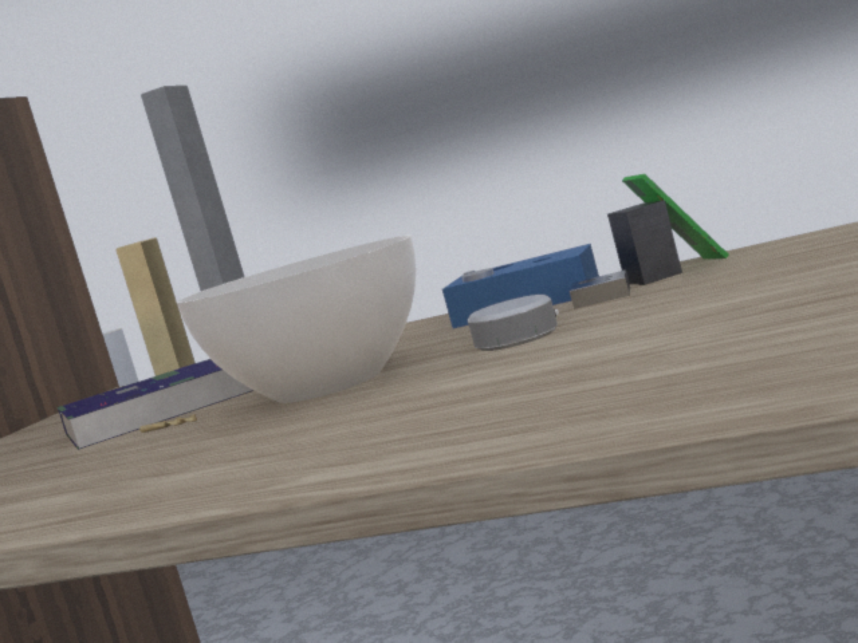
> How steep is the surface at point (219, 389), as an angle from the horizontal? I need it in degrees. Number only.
90
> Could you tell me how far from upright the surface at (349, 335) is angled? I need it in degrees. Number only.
30
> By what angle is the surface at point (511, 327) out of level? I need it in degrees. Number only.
90
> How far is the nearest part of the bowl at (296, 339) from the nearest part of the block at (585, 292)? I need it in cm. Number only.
17
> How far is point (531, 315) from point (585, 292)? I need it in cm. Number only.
15
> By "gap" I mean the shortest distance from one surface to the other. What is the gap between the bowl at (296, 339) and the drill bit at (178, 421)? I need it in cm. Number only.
6
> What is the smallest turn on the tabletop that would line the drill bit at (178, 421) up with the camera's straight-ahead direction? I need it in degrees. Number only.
71
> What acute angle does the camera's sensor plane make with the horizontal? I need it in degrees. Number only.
83
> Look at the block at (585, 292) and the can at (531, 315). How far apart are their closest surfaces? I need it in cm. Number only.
7
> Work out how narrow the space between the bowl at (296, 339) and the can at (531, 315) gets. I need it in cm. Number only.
6
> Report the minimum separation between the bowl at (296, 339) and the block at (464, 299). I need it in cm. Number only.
10
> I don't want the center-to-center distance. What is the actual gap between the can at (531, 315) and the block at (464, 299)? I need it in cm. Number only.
13
